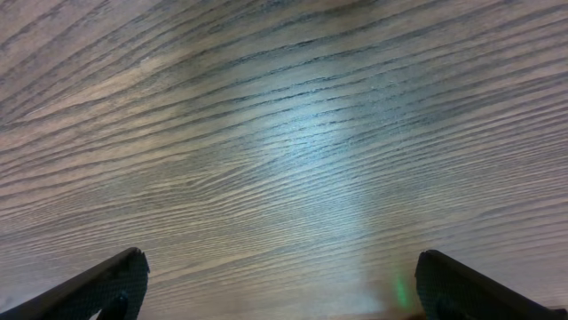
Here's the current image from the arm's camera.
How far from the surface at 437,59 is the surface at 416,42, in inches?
0.5 in.
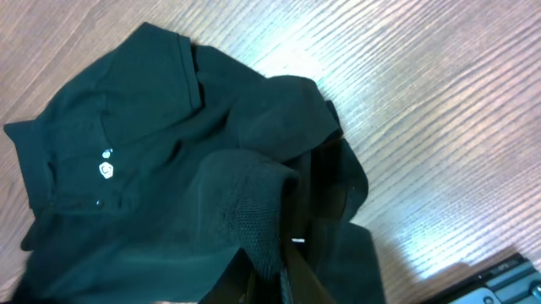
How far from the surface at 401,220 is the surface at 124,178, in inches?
15.0 in.
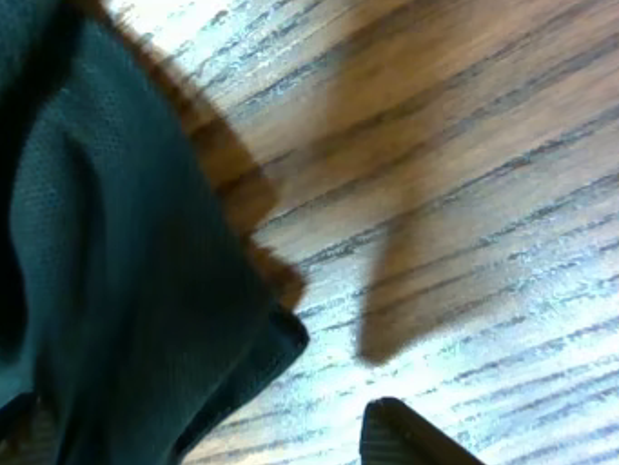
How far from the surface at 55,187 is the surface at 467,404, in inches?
3.2 in.
